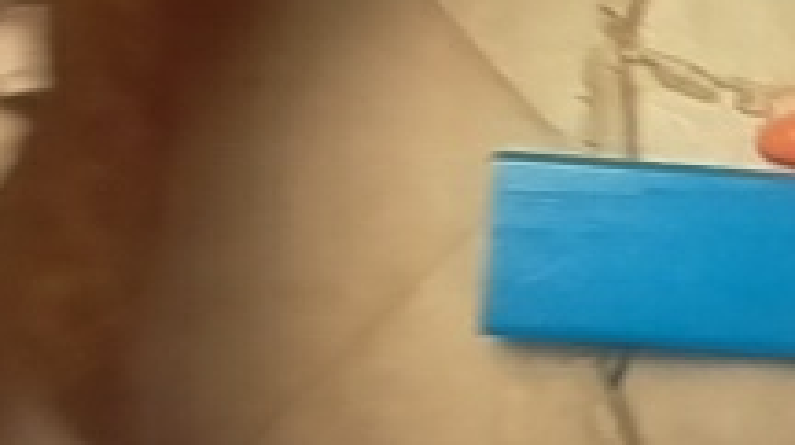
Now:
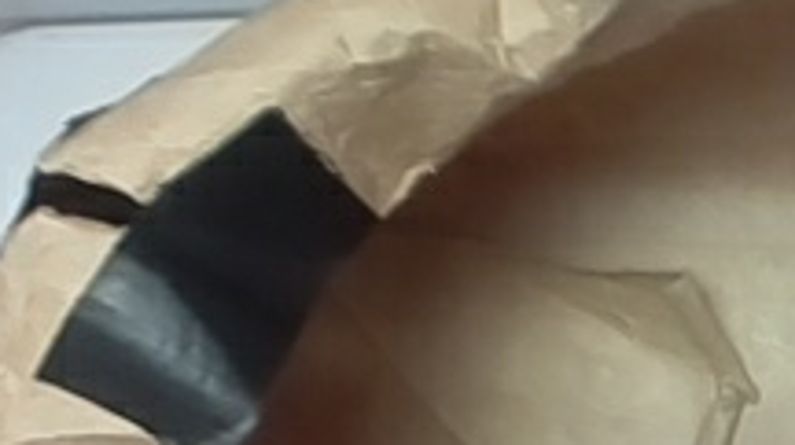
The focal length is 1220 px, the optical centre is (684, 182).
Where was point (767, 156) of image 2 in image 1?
out of view
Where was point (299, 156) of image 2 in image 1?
out of view
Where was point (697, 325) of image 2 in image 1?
out of view
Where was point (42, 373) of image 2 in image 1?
out of view
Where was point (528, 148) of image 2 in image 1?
out of view
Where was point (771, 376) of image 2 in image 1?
out of view
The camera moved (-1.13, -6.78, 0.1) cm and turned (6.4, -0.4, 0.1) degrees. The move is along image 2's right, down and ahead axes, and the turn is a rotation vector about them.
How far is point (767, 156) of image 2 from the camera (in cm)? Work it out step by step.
In image 1: out of view, so can't triangulate
Depth ~ 22.9 cm
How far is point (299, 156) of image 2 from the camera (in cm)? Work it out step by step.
In image 1: out of view, so can't triangulate
Depth ~ 14.4 cm
